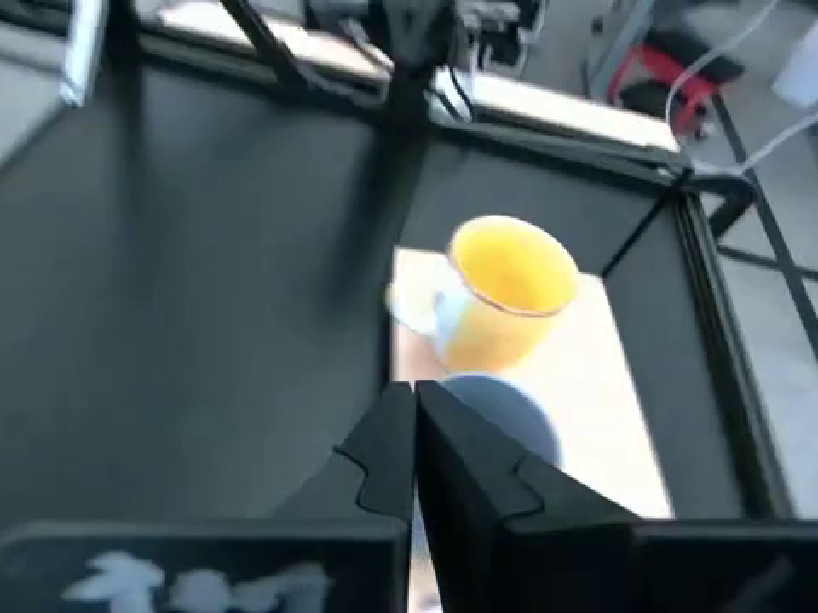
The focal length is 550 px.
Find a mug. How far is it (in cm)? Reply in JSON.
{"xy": [508, 283], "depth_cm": 38.7}
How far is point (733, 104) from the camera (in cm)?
275.0
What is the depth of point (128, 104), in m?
0.626
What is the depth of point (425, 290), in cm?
47.2
